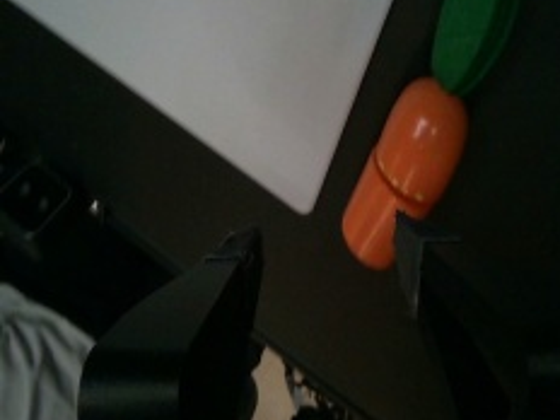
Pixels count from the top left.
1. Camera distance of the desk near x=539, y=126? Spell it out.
Six inches.
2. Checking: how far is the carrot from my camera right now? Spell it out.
Seven inches.
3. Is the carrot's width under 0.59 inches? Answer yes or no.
No.
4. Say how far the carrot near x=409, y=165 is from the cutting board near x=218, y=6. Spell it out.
Five inches.
